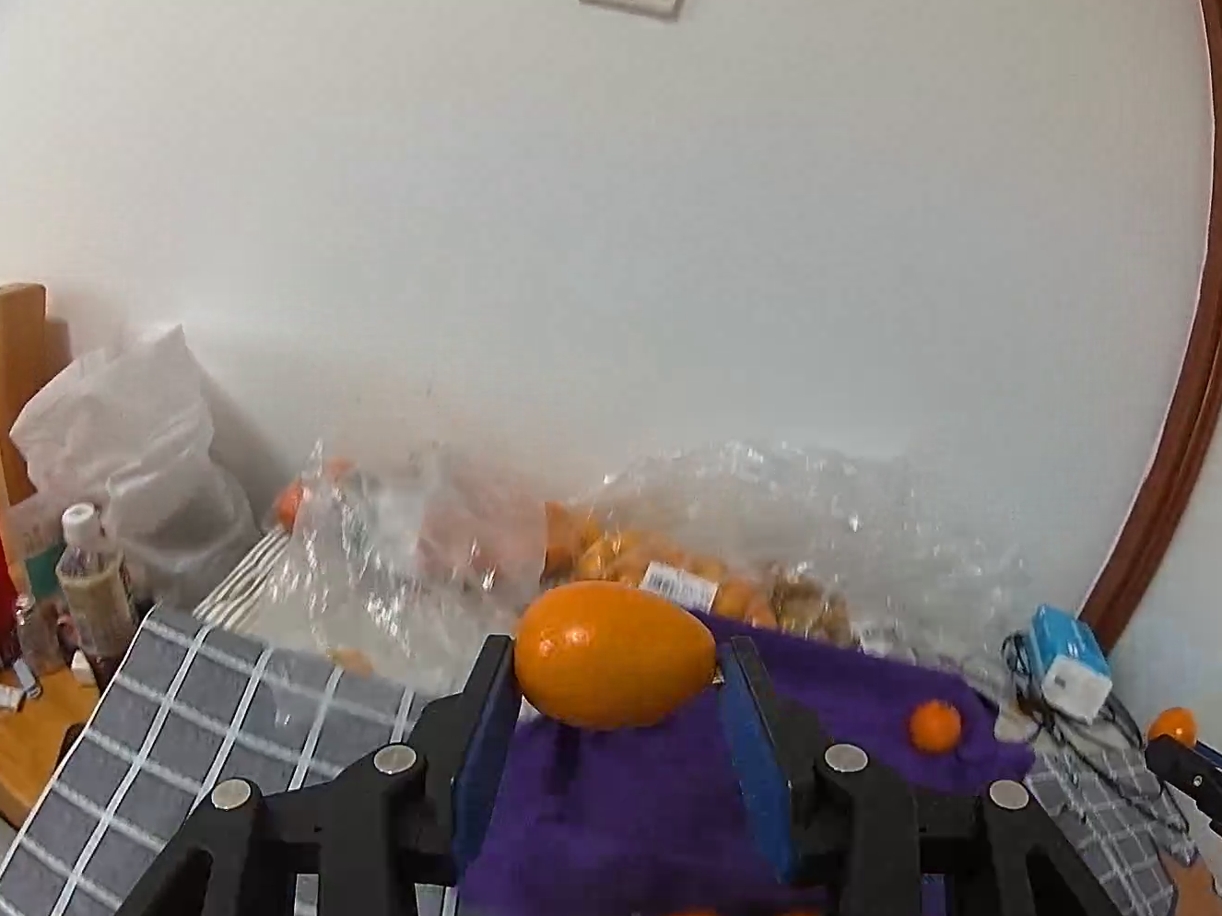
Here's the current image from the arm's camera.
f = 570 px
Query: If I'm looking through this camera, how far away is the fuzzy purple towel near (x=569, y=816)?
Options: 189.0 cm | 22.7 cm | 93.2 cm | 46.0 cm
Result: 22.7 cm
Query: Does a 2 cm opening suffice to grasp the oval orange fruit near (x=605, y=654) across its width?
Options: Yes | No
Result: No
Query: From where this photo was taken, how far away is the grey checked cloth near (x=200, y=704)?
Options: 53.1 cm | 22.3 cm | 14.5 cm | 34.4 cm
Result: 22.3 cm
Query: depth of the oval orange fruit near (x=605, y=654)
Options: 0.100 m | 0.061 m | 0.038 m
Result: 0.100 m
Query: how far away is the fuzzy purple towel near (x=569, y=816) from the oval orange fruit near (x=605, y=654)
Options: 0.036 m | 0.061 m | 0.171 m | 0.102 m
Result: 0.171 m
